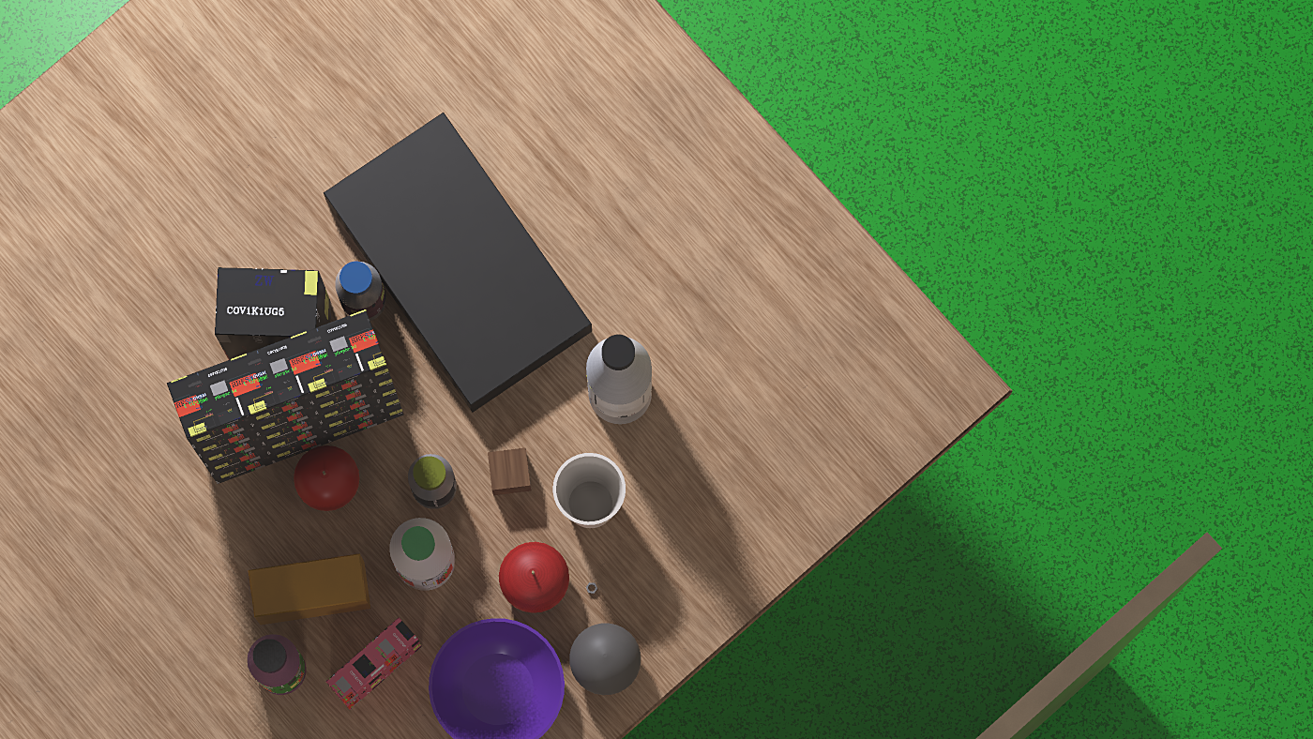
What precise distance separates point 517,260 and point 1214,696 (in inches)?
46.48

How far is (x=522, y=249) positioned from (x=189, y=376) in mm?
406

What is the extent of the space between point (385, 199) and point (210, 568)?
1.262 feet

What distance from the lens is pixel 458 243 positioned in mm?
4181

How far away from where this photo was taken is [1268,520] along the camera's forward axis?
499.1cm

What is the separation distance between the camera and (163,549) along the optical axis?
13.700ft

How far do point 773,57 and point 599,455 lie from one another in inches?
43.15

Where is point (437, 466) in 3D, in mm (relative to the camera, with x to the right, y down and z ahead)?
(-202, 90, 4095)

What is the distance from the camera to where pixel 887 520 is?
4991 millimetres

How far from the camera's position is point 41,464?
164.92 inches

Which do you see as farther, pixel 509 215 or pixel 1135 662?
pixel 1135 662

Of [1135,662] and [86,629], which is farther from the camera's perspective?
[1135,662]

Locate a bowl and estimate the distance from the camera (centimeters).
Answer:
(496, 682), 415.1 centimeters

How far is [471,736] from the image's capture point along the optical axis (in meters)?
4.126

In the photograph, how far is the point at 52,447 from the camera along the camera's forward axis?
13.752ft

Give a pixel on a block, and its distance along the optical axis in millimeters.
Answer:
[309,589], 4102 millimeters

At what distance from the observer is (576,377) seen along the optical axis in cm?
420.4

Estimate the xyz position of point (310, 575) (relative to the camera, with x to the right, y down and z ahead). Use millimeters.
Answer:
(-319, 190, 4105)
